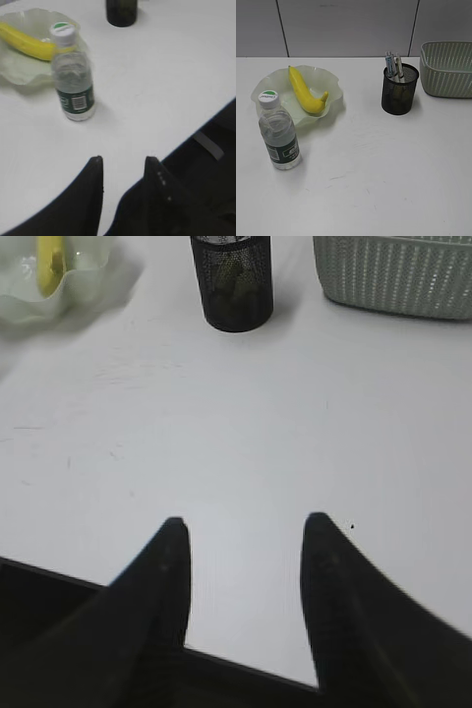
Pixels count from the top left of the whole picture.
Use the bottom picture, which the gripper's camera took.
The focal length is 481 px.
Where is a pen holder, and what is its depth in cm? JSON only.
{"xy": [230, 280], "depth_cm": 46.0}
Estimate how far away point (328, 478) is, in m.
0.385
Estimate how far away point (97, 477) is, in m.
0.406
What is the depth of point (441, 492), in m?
0.369
